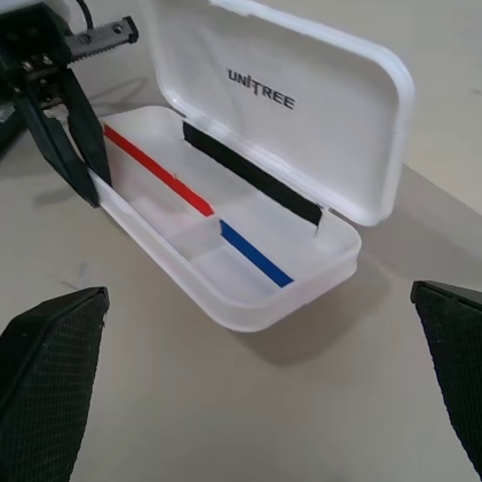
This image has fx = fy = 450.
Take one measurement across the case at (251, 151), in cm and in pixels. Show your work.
Actual size ≈ 13.1 cm
Endpoints: (206, 310), (290, 15)
Size in pixels = √((290 − 206)² + (310 − 15)²) = 307 px
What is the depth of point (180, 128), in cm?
32.6
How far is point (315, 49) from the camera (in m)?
0.191
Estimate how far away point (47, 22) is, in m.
0.250
